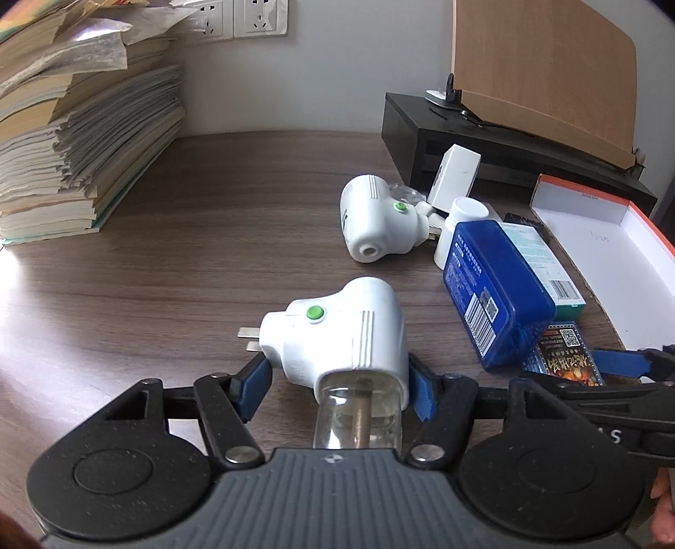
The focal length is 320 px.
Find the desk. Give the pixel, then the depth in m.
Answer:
(168, 275), 0.226 m

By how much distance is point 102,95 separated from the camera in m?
0.211

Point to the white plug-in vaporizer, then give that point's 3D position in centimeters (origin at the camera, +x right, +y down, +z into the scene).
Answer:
(338, 338), at (0.1, 1.8, 11.5)

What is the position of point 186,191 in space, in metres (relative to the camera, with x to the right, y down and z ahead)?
(-0.169, -0.110, 0.318)

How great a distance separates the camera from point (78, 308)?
0.641 ft

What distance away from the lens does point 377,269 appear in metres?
0.241

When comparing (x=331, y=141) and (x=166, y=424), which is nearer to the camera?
(x=166, y=424)

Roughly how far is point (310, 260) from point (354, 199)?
5.8cm

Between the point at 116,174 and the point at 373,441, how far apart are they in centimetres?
36.2

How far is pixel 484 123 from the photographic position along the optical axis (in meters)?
0.321

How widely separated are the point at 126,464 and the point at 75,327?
20.9 centimetres

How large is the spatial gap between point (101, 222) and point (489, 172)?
1.582 feet

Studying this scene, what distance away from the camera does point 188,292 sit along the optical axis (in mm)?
215

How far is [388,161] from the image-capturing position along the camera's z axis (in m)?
0.390

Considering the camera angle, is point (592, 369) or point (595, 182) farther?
point (595, 182)

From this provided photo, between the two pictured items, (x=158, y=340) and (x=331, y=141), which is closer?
(x=158, y=340)

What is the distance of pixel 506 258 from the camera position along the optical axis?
16.8 cm

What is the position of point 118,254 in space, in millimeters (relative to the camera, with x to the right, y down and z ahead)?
(-200, -32, 240)

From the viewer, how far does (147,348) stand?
0.179 meters
